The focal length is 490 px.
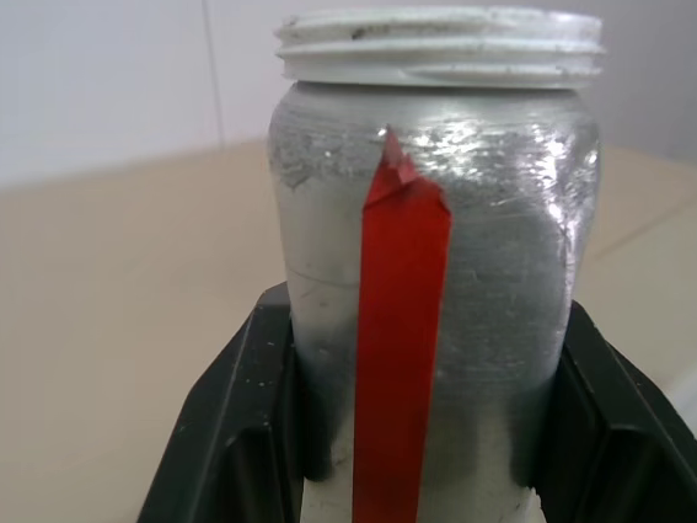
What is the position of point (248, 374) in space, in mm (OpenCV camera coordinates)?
(-13, 15, 65)

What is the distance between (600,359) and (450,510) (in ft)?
0.100

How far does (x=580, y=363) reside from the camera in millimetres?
66

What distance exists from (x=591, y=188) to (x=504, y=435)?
0.035 metres

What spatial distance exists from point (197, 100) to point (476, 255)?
0.501 m

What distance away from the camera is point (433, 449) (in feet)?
0.213

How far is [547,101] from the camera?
5.7 cm

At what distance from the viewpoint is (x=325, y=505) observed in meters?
0.075

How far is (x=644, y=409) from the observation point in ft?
0.196

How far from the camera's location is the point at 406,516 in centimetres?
6.8

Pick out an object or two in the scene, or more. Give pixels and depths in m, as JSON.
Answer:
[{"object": "jar", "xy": [435, 299], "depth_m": 0.057}]

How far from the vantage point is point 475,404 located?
0.062 meters

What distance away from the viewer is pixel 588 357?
0.067m

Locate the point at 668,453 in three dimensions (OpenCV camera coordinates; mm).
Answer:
(38, 23, 56)
